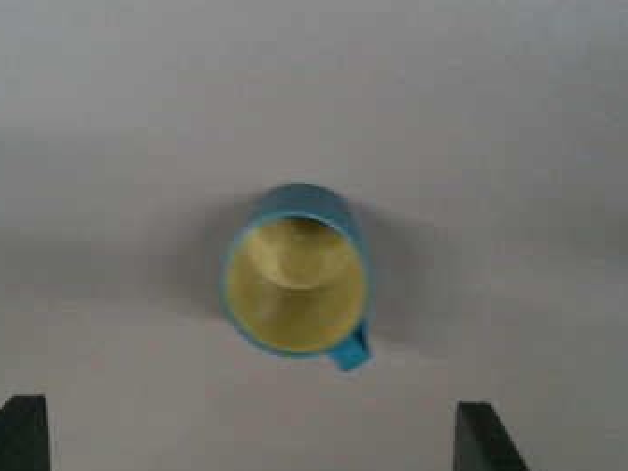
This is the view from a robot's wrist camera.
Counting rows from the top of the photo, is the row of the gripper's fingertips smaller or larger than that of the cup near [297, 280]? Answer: Larger.
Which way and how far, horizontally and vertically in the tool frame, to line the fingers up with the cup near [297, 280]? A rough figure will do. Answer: 1 cm to the right and 4 cm down.
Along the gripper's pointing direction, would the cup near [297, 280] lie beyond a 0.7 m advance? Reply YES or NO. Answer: NO.
